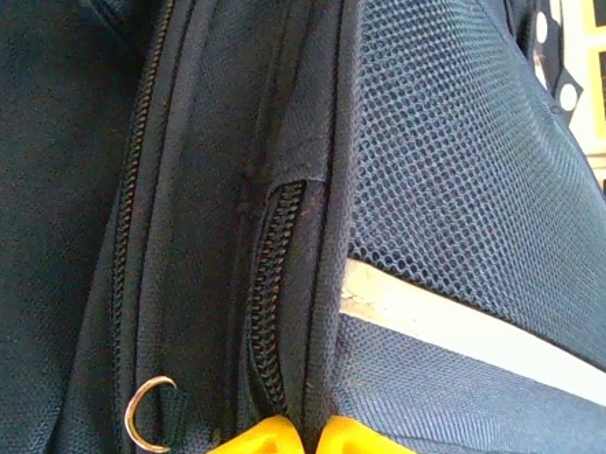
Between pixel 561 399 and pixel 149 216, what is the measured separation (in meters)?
0.139

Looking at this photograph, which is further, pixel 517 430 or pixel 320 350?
pixel 517 430

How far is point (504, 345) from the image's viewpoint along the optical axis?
141 millimetres

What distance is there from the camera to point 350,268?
10.4 cm

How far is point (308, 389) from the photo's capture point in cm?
8.9

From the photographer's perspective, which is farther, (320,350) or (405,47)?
(405,47)

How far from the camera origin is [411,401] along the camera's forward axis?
11.6cm

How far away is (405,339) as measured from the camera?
0.114 metres

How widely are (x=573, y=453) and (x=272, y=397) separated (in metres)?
0.141

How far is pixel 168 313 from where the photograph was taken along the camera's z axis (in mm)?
114

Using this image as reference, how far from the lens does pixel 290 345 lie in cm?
9.3

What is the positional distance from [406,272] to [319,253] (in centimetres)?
2.8

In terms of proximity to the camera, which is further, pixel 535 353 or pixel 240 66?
pixel 535 353

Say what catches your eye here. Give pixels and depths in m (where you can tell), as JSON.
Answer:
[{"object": "navy mesh panel", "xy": [457, 152]}, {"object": "student bag", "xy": [34, 193]}, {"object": "small silver metal ring", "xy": [145, 413]}, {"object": "dark zip track", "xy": [275, 290], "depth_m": 0.099}]

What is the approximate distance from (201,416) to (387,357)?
0.136 feet

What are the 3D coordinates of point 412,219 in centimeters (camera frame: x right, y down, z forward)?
(2.4, -0.2, 11.7)

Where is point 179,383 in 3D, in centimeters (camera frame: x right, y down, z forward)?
(-2.6, 3.3, 11.3)

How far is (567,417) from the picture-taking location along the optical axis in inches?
6.87
